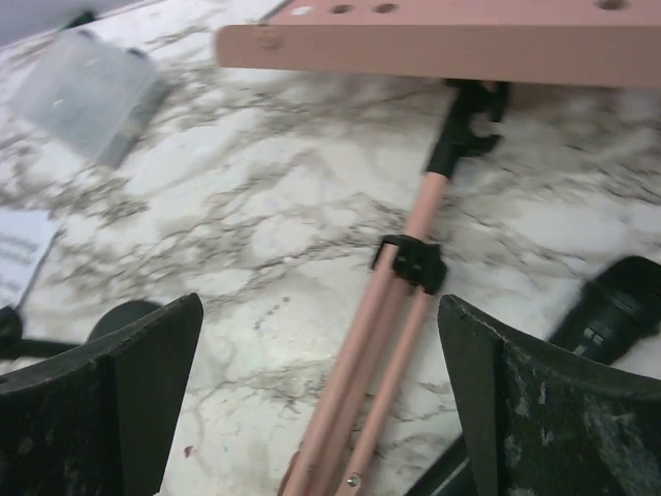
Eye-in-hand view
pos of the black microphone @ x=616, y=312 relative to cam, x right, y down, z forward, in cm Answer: (17.1, 3.7, 24.3)
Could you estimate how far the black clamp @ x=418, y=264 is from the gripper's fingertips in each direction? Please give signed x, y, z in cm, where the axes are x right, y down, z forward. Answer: (6.5, -1.0, 13.1)
